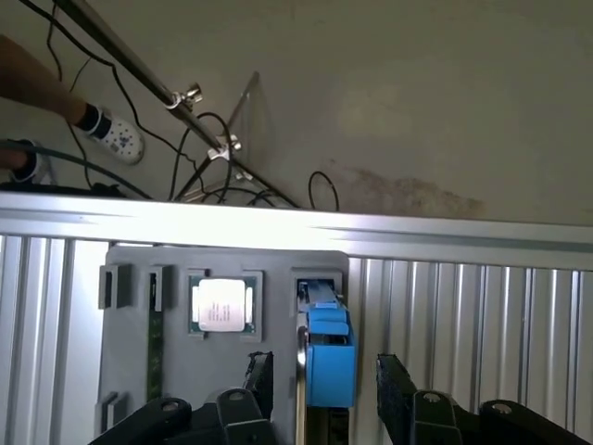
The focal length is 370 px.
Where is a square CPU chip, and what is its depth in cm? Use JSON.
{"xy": [222, 304], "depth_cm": 29.0}
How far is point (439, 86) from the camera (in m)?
1.18
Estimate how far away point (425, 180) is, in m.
1.17
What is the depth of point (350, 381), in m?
0.15
